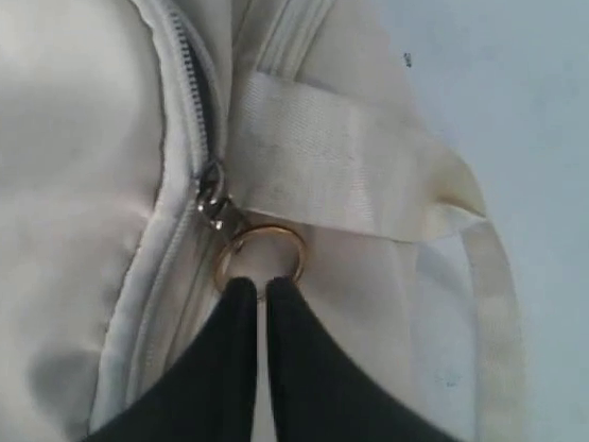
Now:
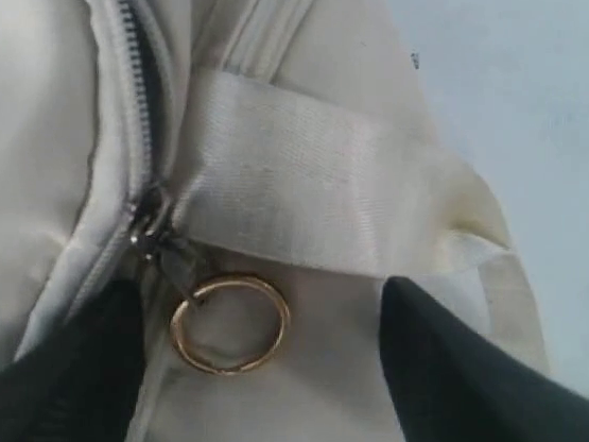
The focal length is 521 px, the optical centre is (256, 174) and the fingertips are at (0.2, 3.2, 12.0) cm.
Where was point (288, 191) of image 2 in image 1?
[306, 166]
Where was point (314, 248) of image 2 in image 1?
[325, 212]
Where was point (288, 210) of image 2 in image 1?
[306, 180]
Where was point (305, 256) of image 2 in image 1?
[318, 218]
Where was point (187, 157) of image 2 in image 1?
[231, 141]
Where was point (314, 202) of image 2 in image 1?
[326, 174]
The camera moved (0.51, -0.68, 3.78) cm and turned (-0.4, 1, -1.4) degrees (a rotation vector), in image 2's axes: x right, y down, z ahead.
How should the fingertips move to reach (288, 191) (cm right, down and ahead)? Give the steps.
Match in image 1: (306, 166)
Lens distortion: small
Without the rotation = (306, 166) rotated by (0.4, -1, 1.4) degrees = (297, 163)
Disparity in y = 163 - 191 = -28 px
Pixels from centre = 163 - 174 = -11 px
Depth = (focal length * move down - pixels from centre * move ahead) / disparity = (521 * (-0.68) - (-11) * 3.78) / (-28) = (-354.28 - (-41.58)) / (-28) = -312.7 / (-28) = 11.2 cm
Right of the camera = (x - centre x) * depth / focal length = (288 - 256) * 11.2 / 521 = 0.7 cm
Down from the camera = (y - centre y) * depth / focal length = (191 - 174) * 11.2 / 521 = 0.4 cm
From the fingertips = (right, down, depth) - fingertips = (0.7, 0.4, 11.2) - (0.2, 3.2, 12.0) = (0.5, -2.8, -0.8) cm
Would closing now pinch that exact spot? no
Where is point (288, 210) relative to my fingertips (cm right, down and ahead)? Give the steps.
Match in image 1: (306, 180)
Lens distortion: small
Without the rotation = (306, 180) rotated by (0.4, -1, 1.4) degrees = (297, 177)
Disparity in y = 177 - 210 = -33 px
Pixels from centre = 177 - 174 = 3 px
Depth = (focal length * move down - pixels from centre * move ahead) / disparity = (521 * (-0.68) - 3 * 3.78) / (-33) = (-354.28 - 11.34) / (-33) = -365.62 / (-33) = 11.1 cm
Right of the camera = (x - centre x) * depth / focal length = (288 - 256) * 11.1 / 521 = 0.7 cm
Down from the camera = (y - centre y) * depth / focal length = (210 - 174) * 11.1 / 521 = 0.8 cm
From the fingertips = (right, down, depth) - fingertips = (0.7, 0.8, 11.1) - (0.2, 3.2, 12.0) = (0.5, -2.4, -0.9) cm
Would closing now pinch that exact spot? no
